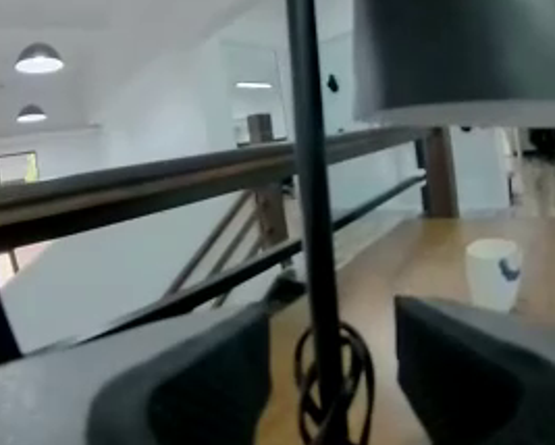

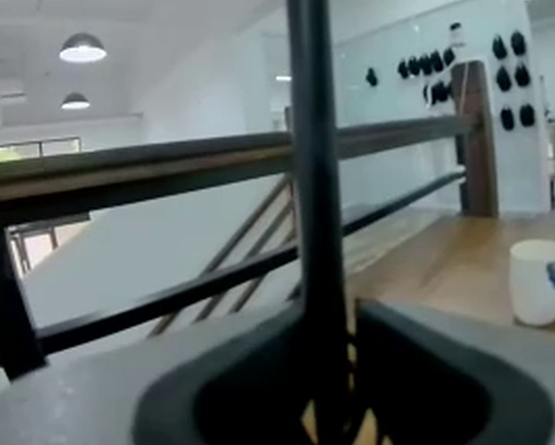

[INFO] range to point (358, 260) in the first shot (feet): 2.9
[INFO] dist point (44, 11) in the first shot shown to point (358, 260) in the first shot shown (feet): 18.7
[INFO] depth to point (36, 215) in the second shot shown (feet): 1.1
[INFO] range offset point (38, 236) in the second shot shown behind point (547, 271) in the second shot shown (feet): 19.8
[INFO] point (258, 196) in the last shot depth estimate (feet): 8.4
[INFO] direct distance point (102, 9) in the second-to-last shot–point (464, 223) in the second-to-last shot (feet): 19.0
